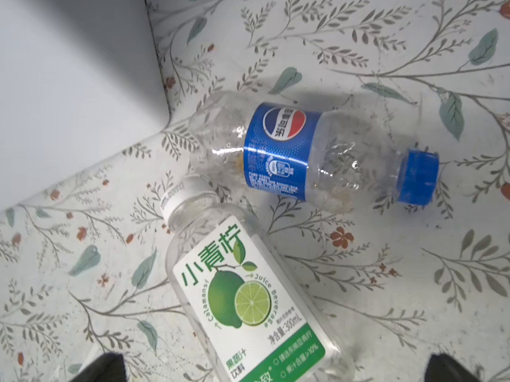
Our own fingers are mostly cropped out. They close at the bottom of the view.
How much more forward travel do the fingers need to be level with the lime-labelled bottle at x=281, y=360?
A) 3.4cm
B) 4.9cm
B)

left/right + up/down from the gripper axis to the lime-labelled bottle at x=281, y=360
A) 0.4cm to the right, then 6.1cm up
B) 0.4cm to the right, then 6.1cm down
B)

